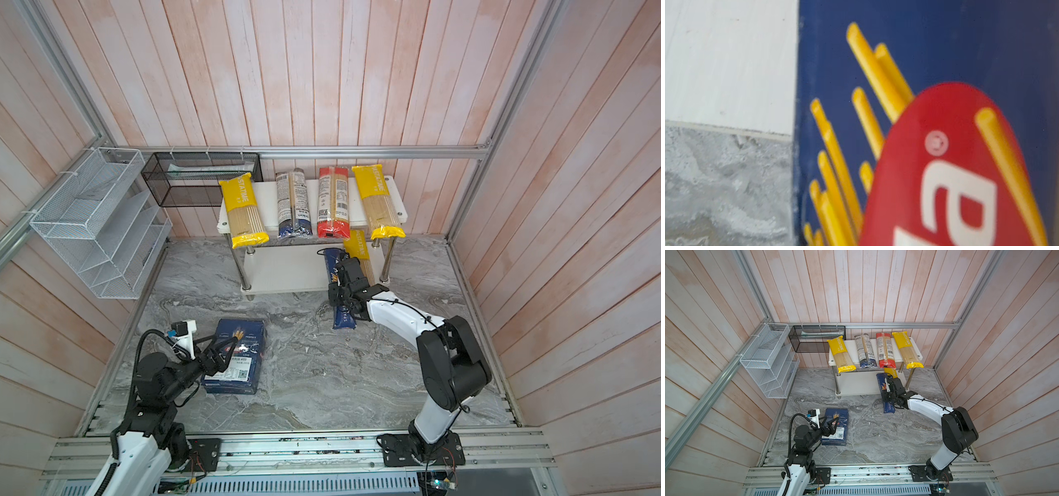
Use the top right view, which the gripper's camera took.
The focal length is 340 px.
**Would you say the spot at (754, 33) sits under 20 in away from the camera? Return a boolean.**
True

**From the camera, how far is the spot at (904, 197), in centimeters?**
Approximately 5.3 cm

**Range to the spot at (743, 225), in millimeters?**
Approximately 228 mm

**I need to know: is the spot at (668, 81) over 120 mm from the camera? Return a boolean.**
True

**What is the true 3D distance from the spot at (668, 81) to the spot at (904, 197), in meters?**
Approximately 0.171 m

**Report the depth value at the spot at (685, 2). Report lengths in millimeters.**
Approximately 193 mm

